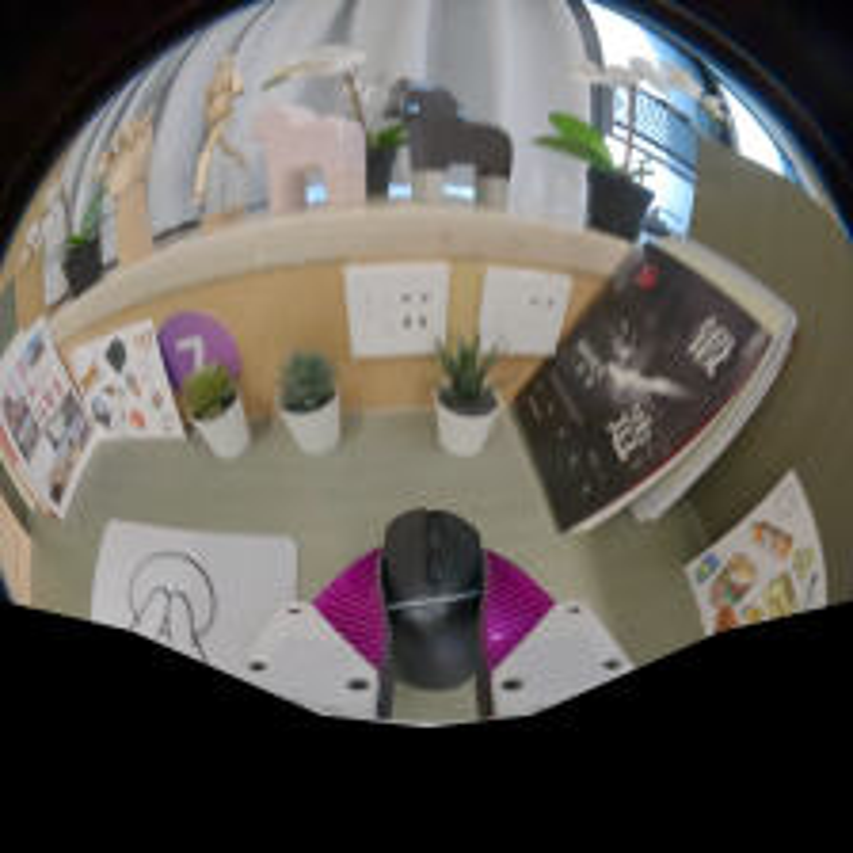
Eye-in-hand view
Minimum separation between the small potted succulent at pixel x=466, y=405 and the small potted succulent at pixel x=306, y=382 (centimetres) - 8.8 cm
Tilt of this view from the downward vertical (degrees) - 46°
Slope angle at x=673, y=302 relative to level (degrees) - 64°
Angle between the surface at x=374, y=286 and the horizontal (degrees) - 89°
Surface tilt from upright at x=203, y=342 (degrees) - 2°
